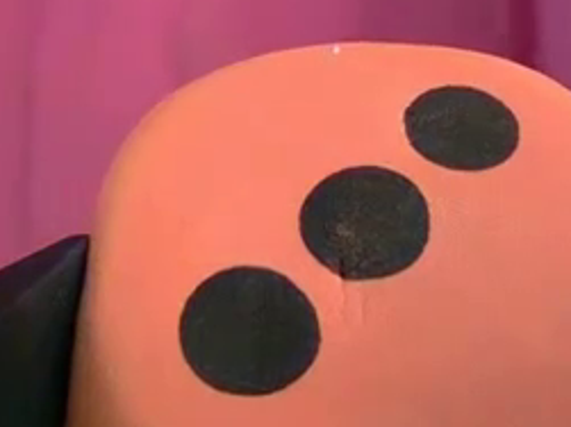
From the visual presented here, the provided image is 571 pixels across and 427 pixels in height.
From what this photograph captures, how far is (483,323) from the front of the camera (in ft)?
0.299

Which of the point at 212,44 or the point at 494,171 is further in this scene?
the point at 212,44

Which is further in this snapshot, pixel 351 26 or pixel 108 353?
pixel 351 26

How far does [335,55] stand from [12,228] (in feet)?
0.355

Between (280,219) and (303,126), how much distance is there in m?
0.016

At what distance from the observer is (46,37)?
19.1cm

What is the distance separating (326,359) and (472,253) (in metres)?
0.023

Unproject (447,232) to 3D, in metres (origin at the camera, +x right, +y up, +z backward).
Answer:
(0.021, -0.002, -0.097)

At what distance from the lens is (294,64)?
115 mm

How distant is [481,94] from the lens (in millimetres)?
108

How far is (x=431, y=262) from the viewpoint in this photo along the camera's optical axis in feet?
0.312

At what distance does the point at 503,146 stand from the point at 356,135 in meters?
0.021

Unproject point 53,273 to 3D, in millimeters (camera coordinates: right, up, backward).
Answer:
(-28, -7, -94)

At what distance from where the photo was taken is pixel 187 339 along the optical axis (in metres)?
0.093

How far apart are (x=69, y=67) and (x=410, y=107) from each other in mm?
113

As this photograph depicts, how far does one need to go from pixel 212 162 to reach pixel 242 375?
0.031 metres

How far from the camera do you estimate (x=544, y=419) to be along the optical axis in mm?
86

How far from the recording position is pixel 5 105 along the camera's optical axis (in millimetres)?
190

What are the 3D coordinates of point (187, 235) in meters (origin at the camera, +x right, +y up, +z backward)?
(-0.013, -0.003, -0.100)

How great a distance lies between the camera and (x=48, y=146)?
189 millimetres

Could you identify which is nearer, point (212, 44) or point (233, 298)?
point (233, 298)
